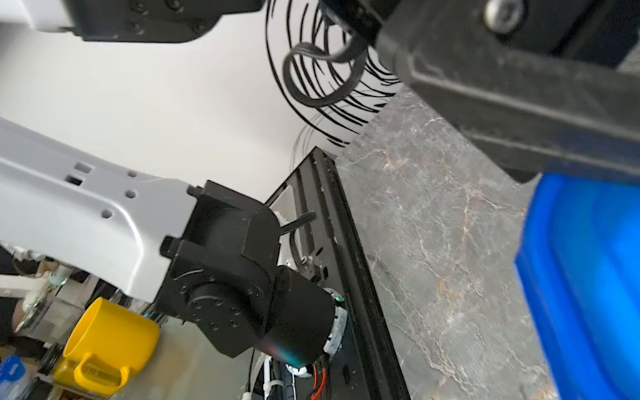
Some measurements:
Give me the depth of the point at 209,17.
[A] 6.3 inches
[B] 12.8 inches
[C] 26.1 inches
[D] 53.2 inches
A
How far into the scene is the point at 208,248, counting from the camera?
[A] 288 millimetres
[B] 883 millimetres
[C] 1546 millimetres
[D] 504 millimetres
A
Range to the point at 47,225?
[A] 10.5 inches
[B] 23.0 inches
A
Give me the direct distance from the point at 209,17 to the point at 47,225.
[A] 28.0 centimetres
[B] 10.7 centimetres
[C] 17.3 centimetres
C
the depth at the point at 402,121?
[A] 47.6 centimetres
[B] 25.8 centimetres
A
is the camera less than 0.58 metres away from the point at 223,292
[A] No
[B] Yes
B
